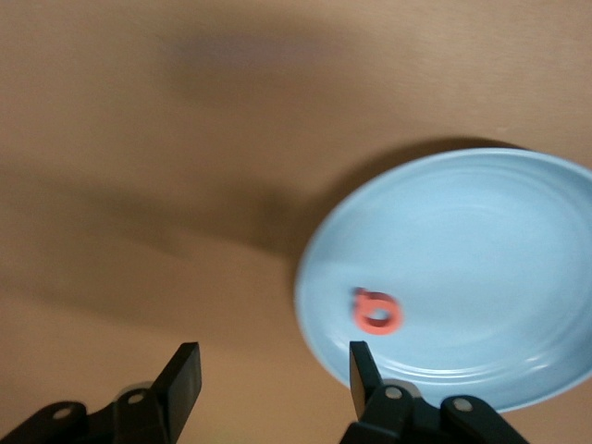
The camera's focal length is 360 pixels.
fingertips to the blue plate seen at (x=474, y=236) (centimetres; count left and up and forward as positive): [-12, +5, +5]
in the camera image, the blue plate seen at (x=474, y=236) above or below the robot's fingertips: above
